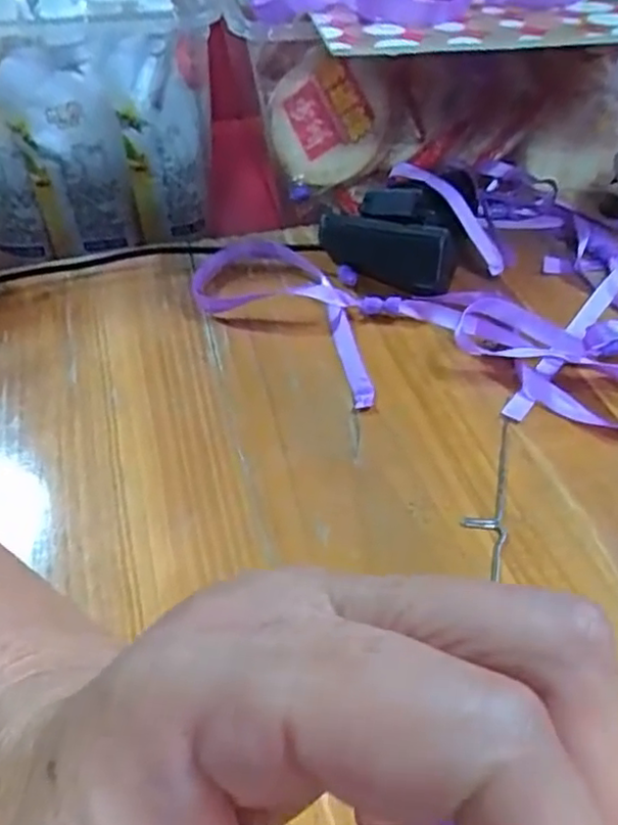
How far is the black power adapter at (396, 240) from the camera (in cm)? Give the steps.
Endpoints: (318, 240), (457, 240)
True size ≈ 7.2 cm
Size in the image = 457 - 318 = 139 px
Focal length ≈ 680 px
Distance from the camera = focal length * true size / size in the image = 680 * 7.2 / 139 = 35.2 cm
